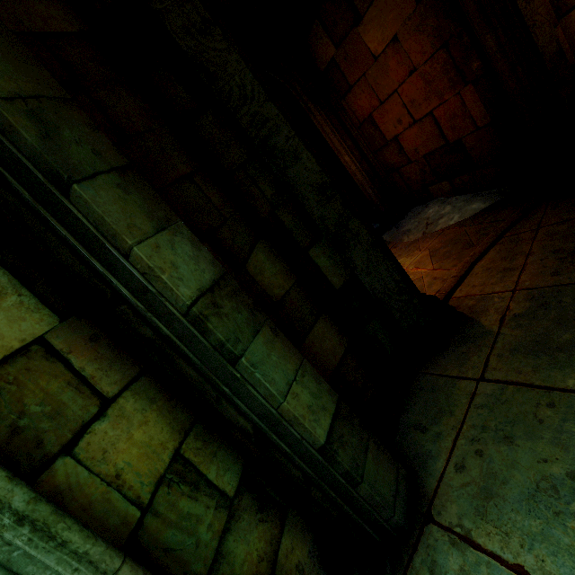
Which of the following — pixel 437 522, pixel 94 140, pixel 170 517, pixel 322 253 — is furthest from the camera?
pixel 322 253

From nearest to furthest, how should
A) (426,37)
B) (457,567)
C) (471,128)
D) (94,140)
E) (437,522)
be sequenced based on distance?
(94,140) → (457,567) → (437,522) → (426,37) → (471,128)

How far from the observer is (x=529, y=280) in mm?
2852

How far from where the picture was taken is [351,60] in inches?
207

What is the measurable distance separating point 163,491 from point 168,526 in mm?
131

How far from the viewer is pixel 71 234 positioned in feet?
4.21

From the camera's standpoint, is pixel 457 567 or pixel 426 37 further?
pixel 426 37

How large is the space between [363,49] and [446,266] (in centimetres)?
397

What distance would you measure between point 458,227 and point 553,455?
13.1 feet

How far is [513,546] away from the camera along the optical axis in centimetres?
151

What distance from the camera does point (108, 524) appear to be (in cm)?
109

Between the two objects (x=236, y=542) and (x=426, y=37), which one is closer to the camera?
(x=236, y=542)

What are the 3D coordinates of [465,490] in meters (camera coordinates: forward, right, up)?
(1.85, 1.15, -1.30)

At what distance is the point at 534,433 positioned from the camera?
1.84m

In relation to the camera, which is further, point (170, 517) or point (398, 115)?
point (398, 115)

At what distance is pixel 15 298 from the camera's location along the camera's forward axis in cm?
123

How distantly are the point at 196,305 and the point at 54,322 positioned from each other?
2.02ft

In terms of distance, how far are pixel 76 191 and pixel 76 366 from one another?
766mm

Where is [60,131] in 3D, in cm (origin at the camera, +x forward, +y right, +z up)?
(129, -102, 70)

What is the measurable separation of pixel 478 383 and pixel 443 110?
14.3 feet

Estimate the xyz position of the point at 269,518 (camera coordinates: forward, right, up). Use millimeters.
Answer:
(1606, -103, -1293)

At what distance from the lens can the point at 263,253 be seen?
2.46m

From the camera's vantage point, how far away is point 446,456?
6.83 feet
